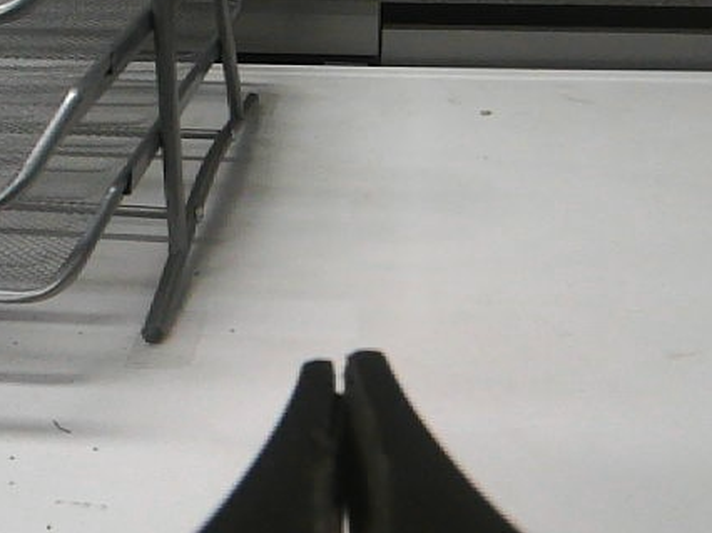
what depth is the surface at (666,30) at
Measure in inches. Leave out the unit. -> 25.5
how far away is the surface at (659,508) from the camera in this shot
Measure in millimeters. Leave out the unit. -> 317
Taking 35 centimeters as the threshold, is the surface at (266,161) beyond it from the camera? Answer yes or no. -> Yes
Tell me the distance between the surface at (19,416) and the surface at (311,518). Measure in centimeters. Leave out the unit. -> 31.4
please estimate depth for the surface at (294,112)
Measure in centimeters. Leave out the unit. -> 60.4
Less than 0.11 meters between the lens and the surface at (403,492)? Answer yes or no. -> Yes
